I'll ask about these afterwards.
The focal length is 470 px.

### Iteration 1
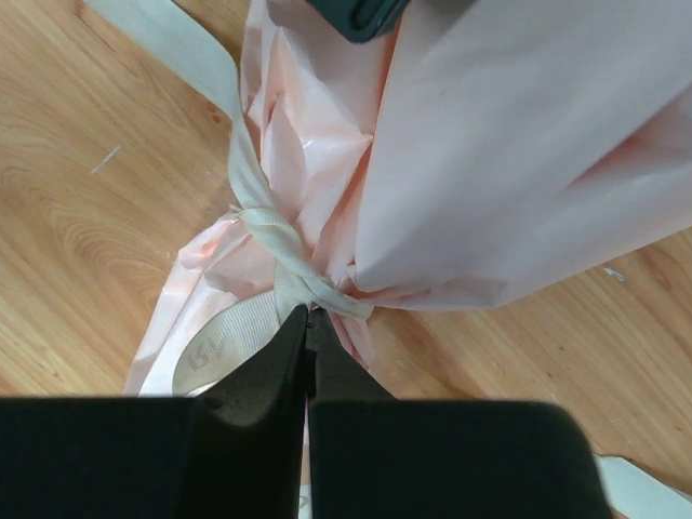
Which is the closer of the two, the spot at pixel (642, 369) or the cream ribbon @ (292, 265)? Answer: the cream ribbon @ (292, 265)
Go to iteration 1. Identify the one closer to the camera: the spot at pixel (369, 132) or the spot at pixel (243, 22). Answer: the spot at pixel (369, 132)

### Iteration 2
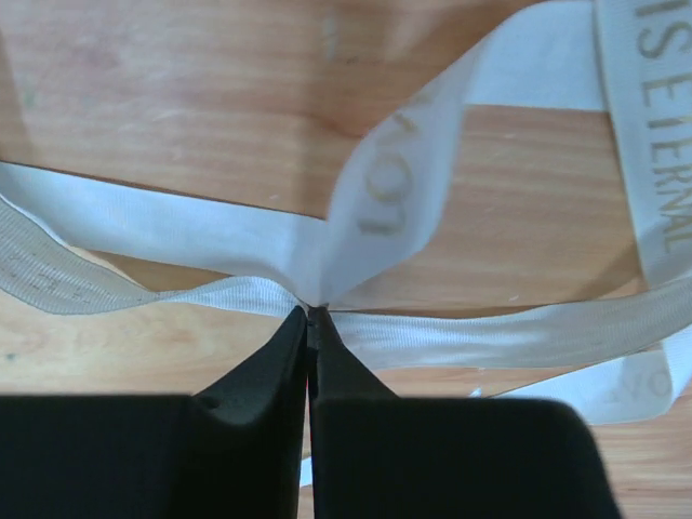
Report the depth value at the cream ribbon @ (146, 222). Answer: 126 millimeters
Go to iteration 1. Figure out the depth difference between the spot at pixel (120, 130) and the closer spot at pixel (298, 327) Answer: 91 millimeters
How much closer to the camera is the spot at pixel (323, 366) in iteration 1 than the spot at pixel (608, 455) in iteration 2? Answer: 124 millimeters
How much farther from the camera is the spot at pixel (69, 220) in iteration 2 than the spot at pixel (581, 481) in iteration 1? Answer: 93 millimeters
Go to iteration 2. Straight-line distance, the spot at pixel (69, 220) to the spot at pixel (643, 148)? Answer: 153 millimeters
